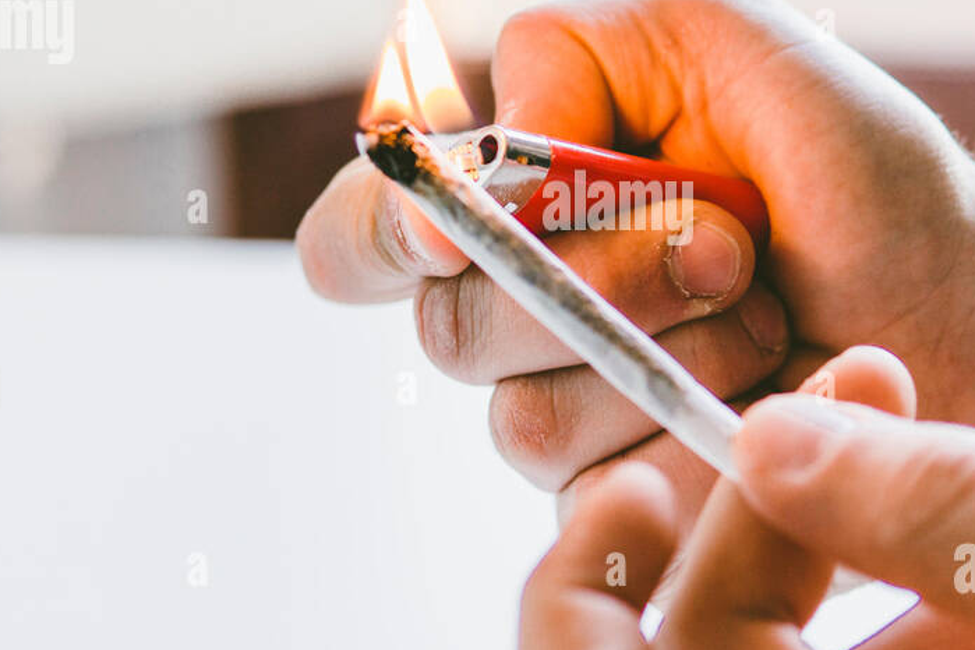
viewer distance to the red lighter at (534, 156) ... 11.8 inches
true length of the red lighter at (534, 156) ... 3.3 inches
